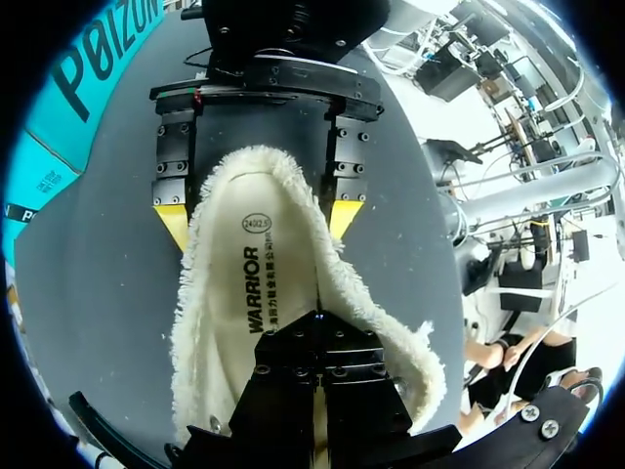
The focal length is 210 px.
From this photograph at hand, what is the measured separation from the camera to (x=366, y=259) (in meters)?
0.164

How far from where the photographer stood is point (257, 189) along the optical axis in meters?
0.103

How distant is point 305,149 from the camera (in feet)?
0.515

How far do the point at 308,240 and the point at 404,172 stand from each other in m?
0.144

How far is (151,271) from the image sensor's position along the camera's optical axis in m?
0.109

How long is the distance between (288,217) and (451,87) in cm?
227.6

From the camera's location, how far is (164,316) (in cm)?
10.9

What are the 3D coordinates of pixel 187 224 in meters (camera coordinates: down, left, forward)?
(-0.009, 0.069, 0.092)

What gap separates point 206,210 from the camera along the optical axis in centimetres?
9.1

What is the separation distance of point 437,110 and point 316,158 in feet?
7.108

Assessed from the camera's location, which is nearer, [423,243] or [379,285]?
[379,285]

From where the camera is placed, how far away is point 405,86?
4.509 feet

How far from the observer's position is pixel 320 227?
10.3 cm

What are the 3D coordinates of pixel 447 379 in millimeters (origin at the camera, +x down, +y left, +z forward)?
(189, -175, 192)

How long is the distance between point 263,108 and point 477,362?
3.742 ft

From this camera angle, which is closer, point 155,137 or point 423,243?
point 155,137

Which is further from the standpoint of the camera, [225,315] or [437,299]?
[437,299]
